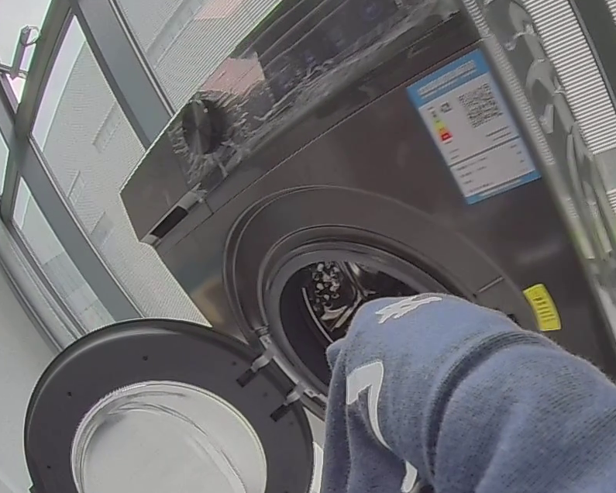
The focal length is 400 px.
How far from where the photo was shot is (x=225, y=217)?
517mm

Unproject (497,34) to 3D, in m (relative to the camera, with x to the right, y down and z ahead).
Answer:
(0.134, -0.169, 0.267)

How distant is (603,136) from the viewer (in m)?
0.764

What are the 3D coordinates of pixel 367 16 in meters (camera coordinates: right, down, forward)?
(0.034, -0.174, 0.285)

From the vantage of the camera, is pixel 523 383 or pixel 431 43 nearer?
pixel 523 383

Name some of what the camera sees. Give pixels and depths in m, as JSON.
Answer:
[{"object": "sweatshirt", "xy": [587, 479], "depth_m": 0.047}, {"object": "washing machine", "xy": [370, 184], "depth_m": 0.368}]

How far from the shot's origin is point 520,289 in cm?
32.6

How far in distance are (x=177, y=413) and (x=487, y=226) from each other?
1.576ft

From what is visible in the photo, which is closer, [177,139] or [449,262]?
[449,262]

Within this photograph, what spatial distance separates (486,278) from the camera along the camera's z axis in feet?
1.143

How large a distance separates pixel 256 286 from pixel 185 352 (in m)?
0.144

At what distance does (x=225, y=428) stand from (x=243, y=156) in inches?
15.24

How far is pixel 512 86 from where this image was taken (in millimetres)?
258

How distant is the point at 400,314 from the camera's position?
11.1cm

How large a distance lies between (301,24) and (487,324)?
323mm

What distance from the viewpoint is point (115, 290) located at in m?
2.741

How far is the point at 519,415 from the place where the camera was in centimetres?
5.9

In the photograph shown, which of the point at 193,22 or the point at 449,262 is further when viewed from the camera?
the point at 193,22
